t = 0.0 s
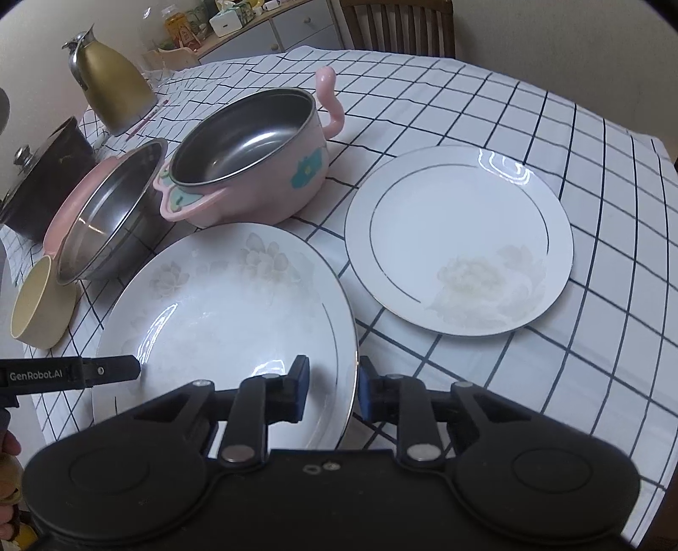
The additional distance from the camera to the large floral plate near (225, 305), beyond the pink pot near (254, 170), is 38 mm.
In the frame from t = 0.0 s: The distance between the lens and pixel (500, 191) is 201 mm.
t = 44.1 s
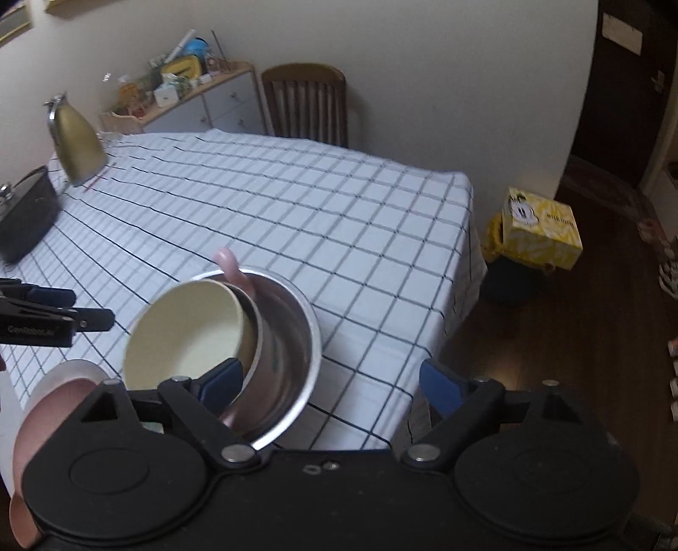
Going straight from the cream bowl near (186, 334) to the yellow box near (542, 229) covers 1006 mm.
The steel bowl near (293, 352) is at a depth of 250 mm.
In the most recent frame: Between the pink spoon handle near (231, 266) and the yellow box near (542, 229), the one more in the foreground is the pink spoon handle.
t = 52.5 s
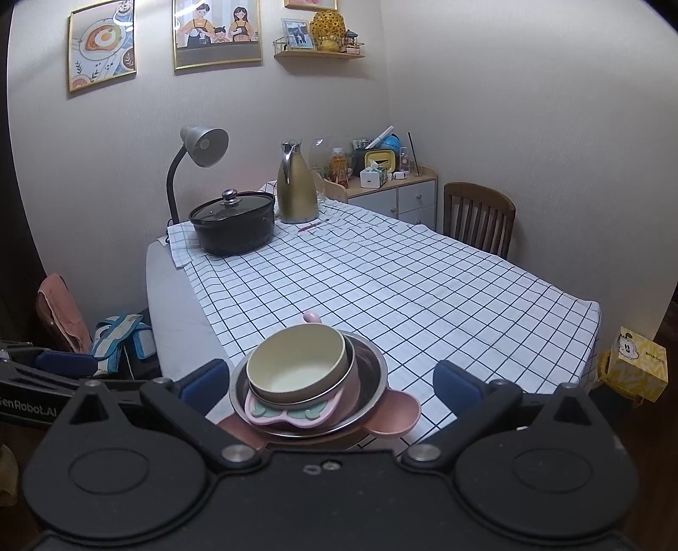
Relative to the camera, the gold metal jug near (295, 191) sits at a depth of 1008 mm.
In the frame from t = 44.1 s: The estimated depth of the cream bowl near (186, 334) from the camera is 245 mm.
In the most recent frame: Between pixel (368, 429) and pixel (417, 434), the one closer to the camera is pixel (368, 429).
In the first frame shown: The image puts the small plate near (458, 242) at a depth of 195 mm.
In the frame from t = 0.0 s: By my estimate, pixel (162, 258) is 215 mm from the camera.
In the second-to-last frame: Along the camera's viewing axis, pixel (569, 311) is 1064 mm out.
